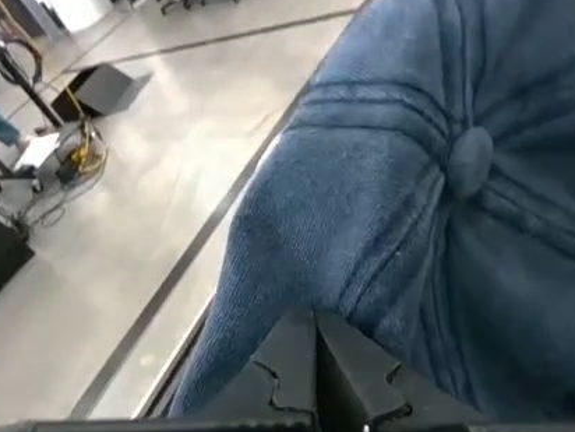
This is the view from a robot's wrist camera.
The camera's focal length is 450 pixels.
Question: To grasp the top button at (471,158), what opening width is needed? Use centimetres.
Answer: About 1.1 cm, judging by the image.

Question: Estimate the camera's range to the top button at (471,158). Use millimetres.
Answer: 116 mm or so.

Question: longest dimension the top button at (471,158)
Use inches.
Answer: Roughly 0.8 in at its longest.

